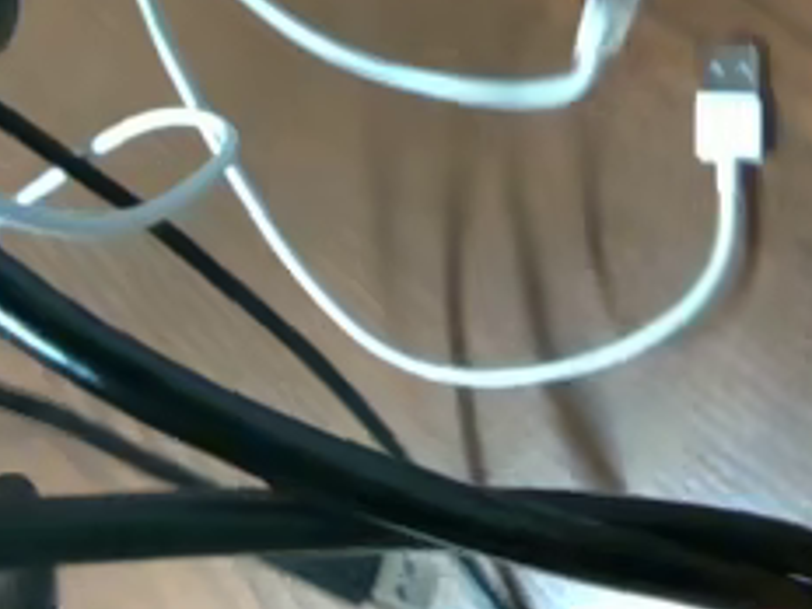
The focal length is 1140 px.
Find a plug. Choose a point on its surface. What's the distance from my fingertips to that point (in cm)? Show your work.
Where the fingertips would meet: at (445, 583), depth ≈ 9.5 cm
Plug: at (726, 106), depth ≈ 25.4 cm
Forward = object depth - fingertip depth = 25.4 - 9.5 = 15.9 cm
Right of the fingertips ≈ 6.2 cm
Down from the fingertips ≈ -4.8 cm
Distance = sqrt(forward^2 + right^2 + down^2) = sqrt(15.9^2 + 6.2^2 + (-4.8)^2) = 17.7 cm
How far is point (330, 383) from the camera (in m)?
0.304
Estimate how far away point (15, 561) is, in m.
0.088
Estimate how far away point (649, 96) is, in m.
0.268
